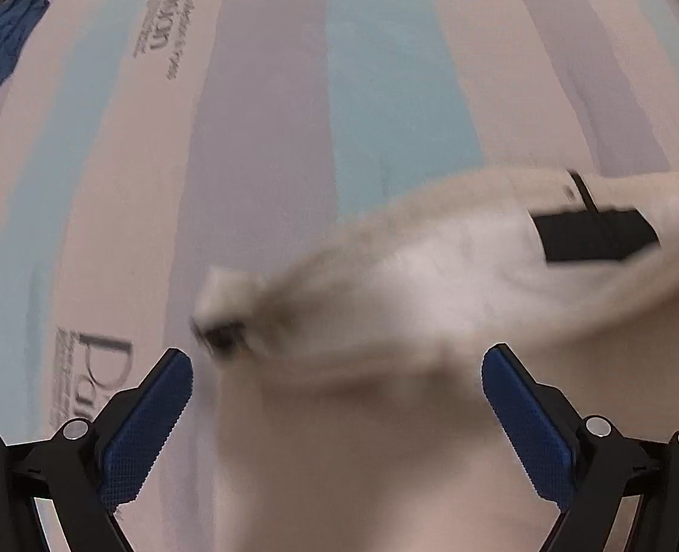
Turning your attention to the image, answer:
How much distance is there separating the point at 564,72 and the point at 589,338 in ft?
1.117

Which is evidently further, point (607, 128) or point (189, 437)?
point (607, 128)

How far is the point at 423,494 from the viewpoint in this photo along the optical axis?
223 millimetres

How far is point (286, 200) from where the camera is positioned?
32.7cm

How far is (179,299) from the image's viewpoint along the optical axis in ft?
0.994

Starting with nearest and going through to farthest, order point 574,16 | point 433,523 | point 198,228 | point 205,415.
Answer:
point 433,523
point 205,415
point 198,228
point 574,16

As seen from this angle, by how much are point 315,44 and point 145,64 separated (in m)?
0.229

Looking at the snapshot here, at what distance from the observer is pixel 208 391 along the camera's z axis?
0.264 m

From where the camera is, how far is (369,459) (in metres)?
0.231

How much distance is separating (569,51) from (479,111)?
22.3cm

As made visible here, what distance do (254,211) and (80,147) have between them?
26.2 centimetres

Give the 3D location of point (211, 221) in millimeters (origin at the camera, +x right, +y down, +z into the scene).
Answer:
(-117, -49, 324)

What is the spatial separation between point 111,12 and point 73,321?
506 millimetres

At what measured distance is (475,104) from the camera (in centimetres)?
33.7

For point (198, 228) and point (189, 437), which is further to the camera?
point (198, 228)

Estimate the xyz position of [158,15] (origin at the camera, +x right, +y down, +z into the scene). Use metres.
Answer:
(-0.269, -0.380, 0.402)

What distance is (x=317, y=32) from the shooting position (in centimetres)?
38.4

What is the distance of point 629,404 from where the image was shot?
22.1 centimetres

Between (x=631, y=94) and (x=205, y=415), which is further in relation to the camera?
(x=631, y=94)

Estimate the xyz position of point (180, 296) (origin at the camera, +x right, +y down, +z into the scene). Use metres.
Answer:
(-0.138, 0.019, 0.304)

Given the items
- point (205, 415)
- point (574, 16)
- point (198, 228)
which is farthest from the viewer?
point (574, 16)

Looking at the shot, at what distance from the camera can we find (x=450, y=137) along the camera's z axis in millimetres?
331

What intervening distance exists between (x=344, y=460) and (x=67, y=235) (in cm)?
35.3
